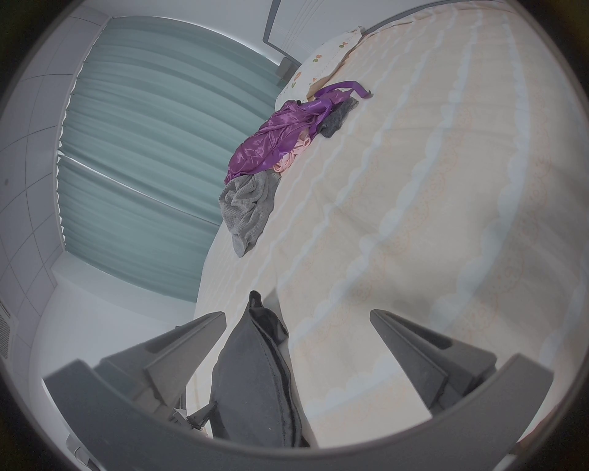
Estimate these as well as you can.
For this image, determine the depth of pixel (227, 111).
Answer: The camera is 43.4 inches from pixel (227, 111).
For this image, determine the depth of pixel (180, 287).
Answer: The camera is 80.4 inches from pixel (180, 287).
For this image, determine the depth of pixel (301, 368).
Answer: The camera is 5.4 inches from pixel (301, 368).
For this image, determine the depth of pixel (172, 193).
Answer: The camera is 52.6 inches from pixel (172, 193).
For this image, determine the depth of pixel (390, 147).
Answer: The camera is 5.7 inches from pixel (390, 147).
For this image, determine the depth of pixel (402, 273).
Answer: The camera is 4.0 inches from pixel (402, 273).
